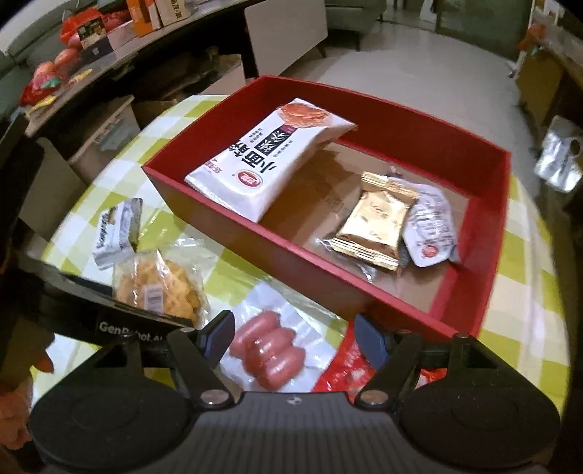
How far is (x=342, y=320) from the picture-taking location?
194 millimetres

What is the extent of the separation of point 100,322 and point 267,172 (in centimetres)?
14.4

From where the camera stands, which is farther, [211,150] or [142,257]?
[211,150]

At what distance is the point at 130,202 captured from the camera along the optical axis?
26.3 cm

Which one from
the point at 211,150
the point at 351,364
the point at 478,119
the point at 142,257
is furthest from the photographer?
the point at 478,119

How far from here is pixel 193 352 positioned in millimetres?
76

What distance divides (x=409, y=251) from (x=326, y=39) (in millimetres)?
1500

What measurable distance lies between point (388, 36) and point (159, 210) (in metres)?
1.71

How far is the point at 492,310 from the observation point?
0.584 ft

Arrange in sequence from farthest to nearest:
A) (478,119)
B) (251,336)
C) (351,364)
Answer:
(478,119) > (251,336) > (351,364)

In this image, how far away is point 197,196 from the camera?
180 millimetres

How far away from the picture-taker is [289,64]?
29.87 inches

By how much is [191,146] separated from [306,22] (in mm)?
895

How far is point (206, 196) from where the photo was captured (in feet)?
0.58

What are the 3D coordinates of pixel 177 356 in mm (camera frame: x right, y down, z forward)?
(-35, 30, 72)

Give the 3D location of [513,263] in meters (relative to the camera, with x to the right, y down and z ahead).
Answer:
(0.208, 0.008, 0.194)

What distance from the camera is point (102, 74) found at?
0.28 meters

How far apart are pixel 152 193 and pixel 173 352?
0.27 m

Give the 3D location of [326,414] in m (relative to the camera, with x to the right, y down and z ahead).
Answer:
(0.007, 0.034, 0.051)

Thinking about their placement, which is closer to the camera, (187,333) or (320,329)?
(187,333)

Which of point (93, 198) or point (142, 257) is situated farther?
point (93, 198)

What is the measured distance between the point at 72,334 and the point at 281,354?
130mm

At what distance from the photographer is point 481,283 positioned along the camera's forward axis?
0.433 ft
